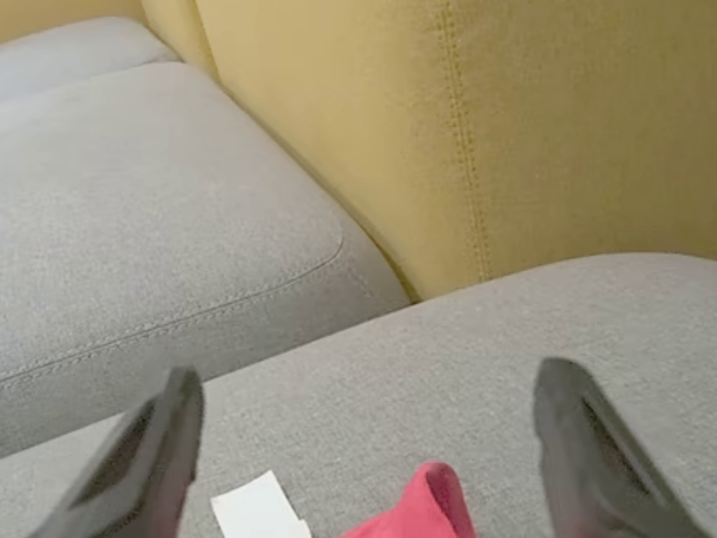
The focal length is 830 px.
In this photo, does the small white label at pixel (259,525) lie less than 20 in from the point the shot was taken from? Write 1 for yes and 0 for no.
1
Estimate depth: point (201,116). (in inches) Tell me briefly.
Looking through the camera, point (201,116) is about 39.2 in away.
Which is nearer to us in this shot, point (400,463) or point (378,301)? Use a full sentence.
Measured from the camera, the closer of point (400,463) and point (378,301) is point (400,463).
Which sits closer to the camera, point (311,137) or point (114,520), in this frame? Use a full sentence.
Checking point (311,137) against point (114,520), the one with less depth is point (114,520).
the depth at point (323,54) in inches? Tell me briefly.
Along the camera's viewing axis, point (323,54) is 27.5 in out.
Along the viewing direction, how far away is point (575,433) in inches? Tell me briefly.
The distance between the lens and point (575,433) is 3.7 in.
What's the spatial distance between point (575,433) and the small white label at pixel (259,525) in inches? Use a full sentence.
A string stretched from point (575,433) to the small white label at pixel (259,525) would measure 8.0 in.
